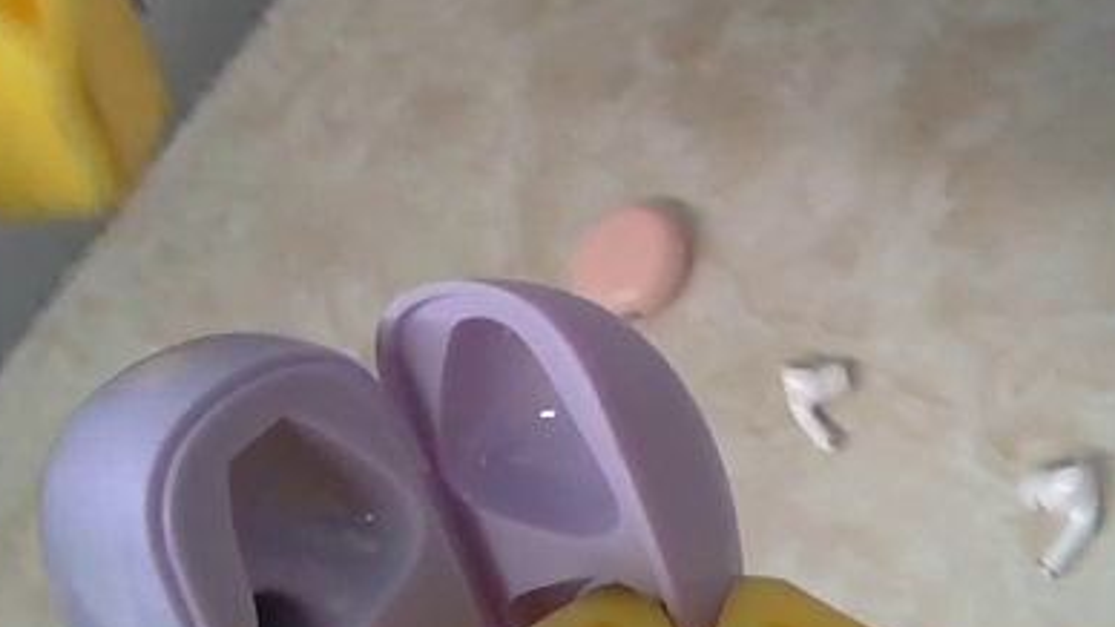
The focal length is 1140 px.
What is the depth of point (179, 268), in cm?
62.1
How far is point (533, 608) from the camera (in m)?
0.102
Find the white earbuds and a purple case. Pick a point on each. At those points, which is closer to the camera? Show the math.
White earbuds: at (817, 392), depth ≈ 37.9 cm
Purple case: at (392, 513), depth ≈ 9.9 cm
Comparison: 9.9 < 37.9
Closer: purple case
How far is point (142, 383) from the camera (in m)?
0.085
